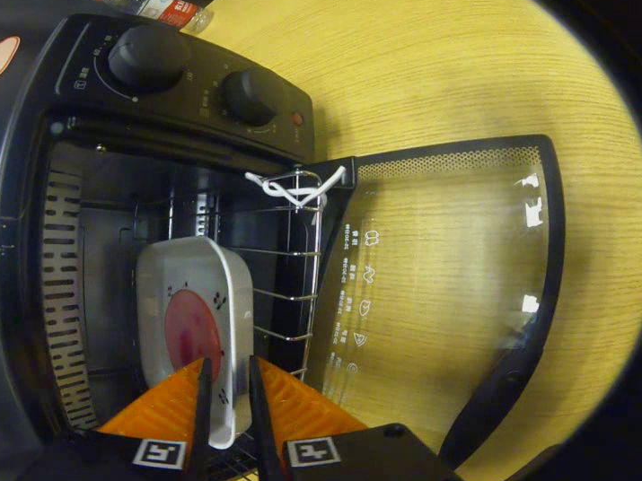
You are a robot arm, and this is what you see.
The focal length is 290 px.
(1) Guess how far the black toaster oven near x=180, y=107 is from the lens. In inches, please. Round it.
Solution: approximately 4 in
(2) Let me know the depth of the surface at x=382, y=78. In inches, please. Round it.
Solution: approximately 8 in
